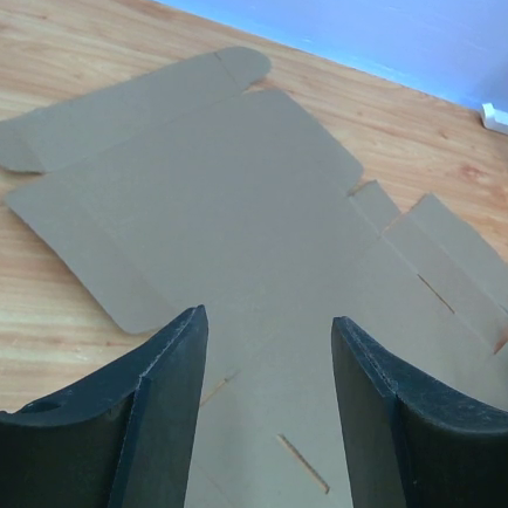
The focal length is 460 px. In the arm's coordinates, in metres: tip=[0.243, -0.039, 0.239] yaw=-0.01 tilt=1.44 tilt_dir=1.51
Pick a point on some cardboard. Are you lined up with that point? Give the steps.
Cardboard: at (221, 203)
Where the gripper would land if lowered straight down: (150, 443)
Error right in the picture ≈ 0.035 m
Error up in the picture ≈ 0.233 m
Picture right, in the arm's axes = (cos(yaw), sin(yaw)) = (cos(-0.01), sin(-0.01)) = (1.000, -0.010)
Picture up, in the arm's axes = (-sin(yaw), cos(yaw)) = (0.010, 1.000)
Move = error right × picture right + error up × picture up = 0.035 × (1.000, -0.010) + 0.233 × (0.010, 1.000) = (0.037, 0.233) m
New position = tip + move = (0.243, -0.039) + (0.037, 0.233) = (0.280, 0.194) m
Distance to move = √(0.037² + 0.233²) = 0.236 m
Lined up (within 0.02 m)? 0.236 ≥ 0.02, so no
